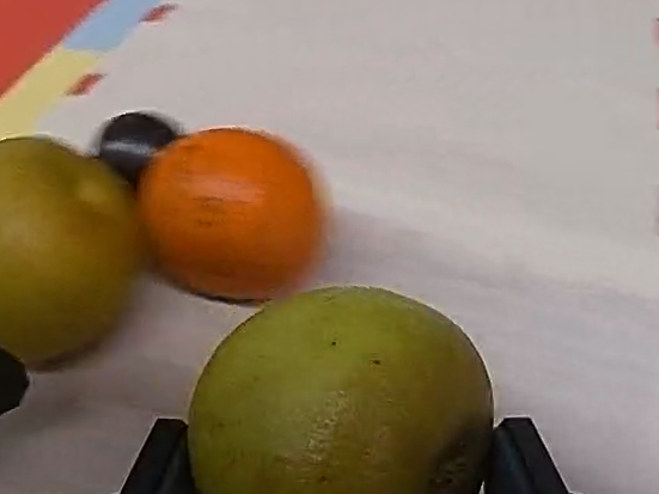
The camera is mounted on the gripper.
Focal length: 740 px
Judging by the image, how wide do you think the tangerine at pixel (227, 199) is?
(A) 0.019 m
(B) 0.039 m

(B) 0.039 m

